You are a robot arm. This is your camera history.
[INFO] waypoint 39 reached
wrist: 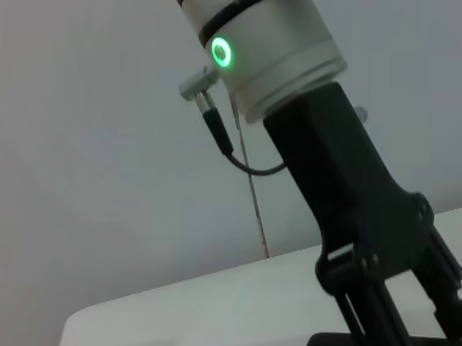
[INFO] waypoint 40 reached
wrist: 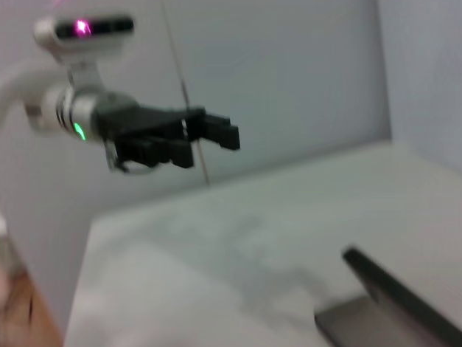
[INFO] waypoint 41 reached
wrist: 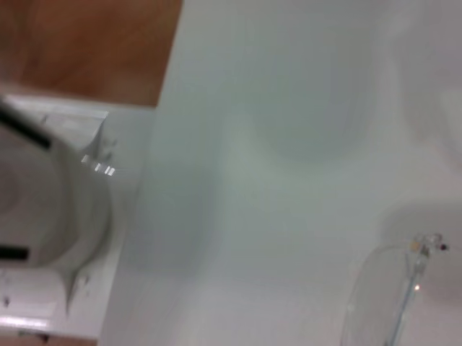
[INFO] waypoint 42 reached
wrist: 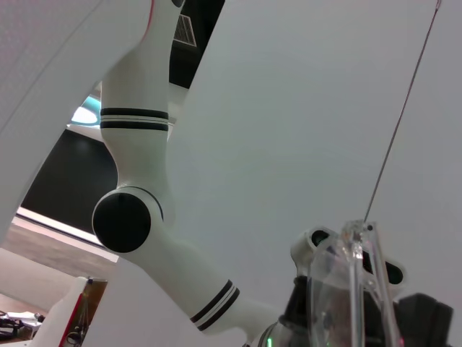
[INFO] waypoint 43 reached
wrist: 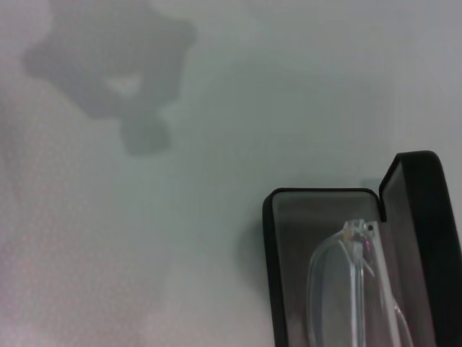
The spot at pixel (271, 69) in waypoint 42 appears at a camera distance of 81.3 cm.
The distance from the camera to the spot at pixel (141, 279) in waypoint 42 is 75.9 cm.
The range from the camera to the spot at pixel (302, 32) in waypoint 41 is 27.2 cm.
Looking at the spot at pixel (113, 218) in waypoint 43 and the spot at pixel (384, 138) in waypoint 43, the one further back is the spot at pixel (384, 138) in waypoint 43.
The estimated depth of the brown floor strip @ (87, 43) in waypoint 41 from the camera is 116.2 cm.
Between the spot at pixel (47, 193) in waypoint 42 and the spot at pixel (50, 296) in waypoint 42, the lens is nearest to the spot at pixel (50, 296) in waypoint 42.
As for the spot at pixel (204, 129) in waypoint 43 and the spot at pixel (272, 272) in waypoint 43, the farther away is the spot at pixel (204, 129) in waypoint 43.
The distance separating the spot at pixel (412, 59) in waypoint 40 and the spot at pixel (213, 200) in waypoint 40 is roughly 40.1 cm.
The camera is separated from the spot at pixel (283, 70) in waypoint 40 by 78.0 cm.
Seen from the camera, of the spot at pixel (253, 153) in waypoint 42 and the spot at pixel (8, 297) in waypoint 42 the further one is the spot at pixel (8, 297) in waypoint 42.
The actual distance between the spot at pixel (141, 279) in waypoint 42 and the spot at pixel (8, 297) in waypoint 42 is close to 302.3 cm.
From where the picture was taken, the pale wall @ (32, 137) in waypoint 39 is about 76.6 cm away.
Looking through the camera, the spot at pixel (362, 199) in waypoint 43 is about 23.5 cm away.
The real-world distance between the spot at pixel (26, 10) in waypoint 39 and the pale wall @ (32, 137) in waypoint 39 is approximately 12.5 cm.
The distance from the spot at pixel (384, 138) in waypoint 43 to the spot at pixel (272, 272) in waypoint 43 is 12.4 cm.
